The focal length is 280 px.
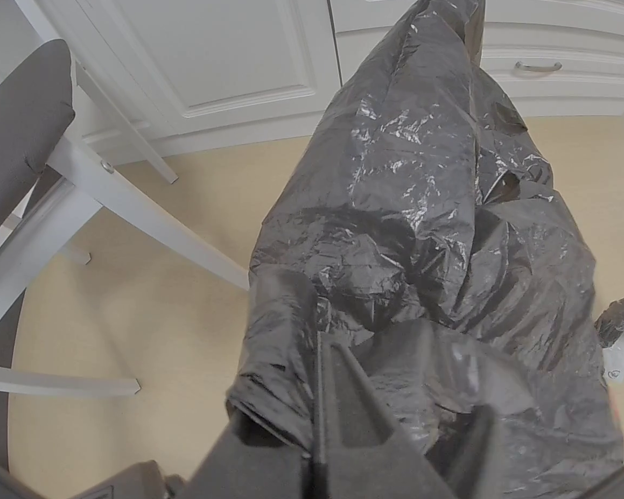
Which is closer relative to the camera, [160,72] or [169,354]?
[160,72]

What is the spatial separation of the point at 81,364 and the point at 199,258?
51.7cm

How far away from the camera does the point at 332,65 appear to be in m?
0.42

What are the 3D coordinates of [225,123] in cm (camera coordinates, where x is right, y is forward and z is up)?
(-19.5, 55.9, 27.5)

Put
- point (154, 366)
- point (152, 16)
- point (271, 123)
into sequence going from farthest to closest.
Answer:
point (271, 123) → point (154, 366) → point (152, 16)

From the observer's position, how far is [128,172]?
2.309ft

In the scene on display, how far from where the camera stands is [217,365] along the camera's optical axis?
0.48m

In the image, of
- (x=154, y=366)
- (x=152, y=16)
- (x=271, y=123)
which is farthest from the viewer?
(x=271, y=123)

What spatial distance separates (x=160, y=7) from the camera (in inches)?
11.54

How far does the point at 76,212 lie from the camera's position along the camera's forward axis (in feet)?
0.60

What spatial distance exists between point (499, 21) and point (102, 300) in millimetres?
978

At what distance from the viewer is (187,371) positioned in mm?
488

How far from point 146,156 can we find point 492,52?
0.75 meters

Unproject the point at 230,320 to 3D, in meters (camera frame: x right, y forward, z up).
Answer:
(-0.149, 0.509, -0.134)

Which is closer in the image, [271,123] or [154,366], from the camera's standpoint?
[154,366]

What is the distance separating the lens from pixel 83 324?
22.03 inches

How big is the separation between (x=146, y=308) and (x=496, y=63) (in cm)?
85.3

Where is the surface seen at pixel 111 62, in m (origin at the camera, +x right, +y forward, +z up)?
(-0.386, 0.376, 0.337)

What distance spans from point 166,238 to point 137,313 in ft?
1.24

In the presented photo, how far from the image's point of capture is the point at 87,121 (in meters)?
0.52

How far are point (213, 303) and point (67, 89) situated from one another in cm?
43.9

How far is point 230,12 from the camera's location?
1.044 ft

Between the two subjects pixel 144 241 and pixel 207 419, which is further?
pixel 144 241
